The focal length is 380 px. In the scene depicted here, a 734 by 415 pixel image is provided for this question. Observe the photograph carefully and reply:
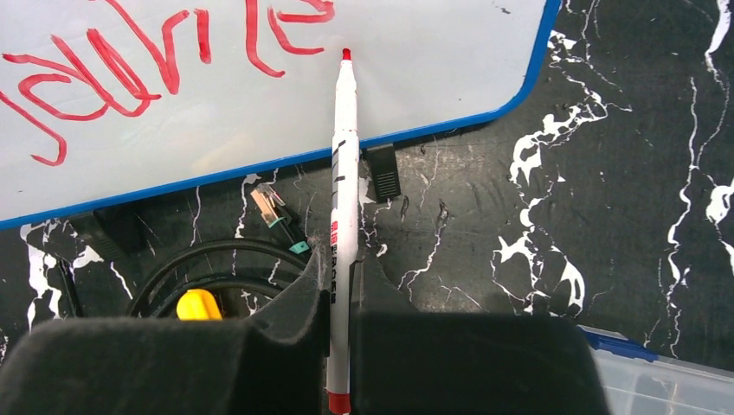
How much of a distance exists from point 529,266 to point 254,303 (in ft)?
0.509

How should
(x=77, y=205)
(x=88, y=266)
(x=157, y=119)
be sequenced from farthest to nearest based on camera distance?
(x=88, y=266) > (x=77, y=205) > (x=157, y=119)

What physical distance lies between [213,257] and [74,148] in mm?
85

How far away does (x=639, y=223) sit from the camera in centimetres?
20.3

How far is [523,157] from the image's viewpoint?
206 millimetres

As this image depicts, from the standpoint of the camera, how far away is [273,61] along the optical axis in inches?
5.63

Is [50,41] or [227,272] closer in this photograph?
[50,41]

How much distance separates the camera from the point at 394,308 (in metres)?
0.084

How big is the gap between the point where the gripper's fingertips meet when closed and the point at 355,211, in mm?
23

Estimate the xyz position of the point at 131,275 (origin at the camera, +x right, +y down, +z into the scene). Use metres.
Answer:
(-0.139, 0.038, 0.218)

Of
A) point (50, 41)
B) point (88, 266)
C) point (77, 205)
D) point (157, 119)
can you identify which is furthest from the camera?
point (88, 266)

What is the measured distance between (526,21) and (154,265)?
8.88 inches

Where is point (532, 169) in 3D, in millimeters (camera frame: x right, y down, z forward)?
(91, -23, 206)

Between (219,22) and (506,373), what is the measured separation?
0.140 meters

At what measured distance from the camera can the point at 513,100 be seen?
174 millimetres

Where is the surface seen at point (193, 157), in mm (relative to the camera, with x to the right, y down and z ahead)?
(-82, -25, 176)

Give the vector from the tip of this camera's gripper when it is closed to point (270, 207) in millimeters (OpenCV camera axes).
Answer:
(-44, -20, 51)

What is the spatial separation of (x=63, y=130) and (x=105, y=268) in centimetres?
9.8

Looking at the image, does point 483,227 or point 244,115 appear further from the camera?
point 483,227

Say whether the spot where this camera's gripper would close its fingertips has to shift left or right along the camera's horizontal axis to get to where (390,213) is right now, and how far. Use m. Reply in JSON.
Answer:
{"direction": "right", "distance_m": 0.021}

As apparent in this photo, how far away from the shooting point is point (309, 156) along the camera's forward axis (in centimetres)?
18.6

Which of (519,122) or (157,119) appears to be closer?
(157,119)

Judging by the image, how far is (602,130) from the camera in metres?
0.204

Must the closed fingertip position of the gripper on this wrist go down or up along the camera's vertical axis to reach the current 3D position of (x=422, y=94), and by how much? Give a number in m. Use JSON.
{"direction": "up", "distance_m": 0.069}

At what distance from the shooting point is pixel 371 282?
0.102m

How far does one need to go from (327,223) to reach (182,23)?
117 mm

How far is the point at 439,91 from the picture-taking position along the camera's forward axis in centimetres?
16.4
